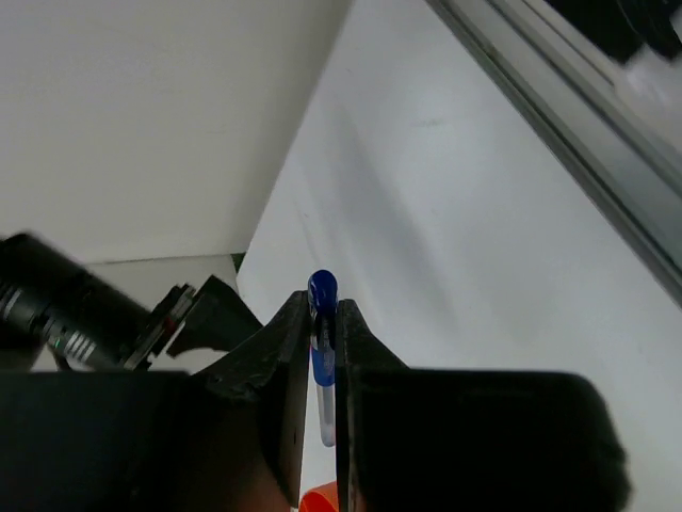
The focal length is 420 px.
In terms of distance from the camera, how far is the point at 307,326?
12.1 cm

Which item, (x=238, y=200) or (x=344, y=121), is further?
(x=238, y=200)

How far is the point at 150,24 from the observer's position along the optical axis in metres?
0.514

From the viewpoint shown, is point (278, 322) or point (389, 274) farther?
point (389, 274)

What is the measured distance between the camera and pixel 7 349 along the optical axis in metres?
0.277

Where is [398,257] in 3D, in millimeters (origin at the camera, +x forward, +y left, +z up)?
(452, -61, 2)

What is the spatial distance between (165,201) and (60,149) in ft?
0.632

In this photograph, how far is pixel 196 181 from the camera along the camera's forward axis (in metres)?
0.760

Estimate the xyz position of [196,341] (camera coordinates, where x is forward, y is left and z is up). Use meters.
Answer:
(0.333, 0.115, -0.065)

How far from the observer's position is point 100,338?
0.273 m

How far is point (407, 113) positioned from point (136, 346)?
12.86 inches

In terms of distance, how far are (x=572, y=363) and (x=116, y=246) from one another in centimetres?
81.5

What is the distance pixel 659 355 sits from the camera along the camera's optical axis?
9.77 inches

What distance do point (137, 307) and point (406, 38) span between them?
0.357 m

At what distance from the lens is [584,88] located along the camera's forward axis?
0.909ft

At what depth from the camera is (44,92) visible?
536mm

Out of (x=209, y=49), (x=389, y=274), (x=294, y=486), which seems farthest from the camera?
(x=209, y=49)
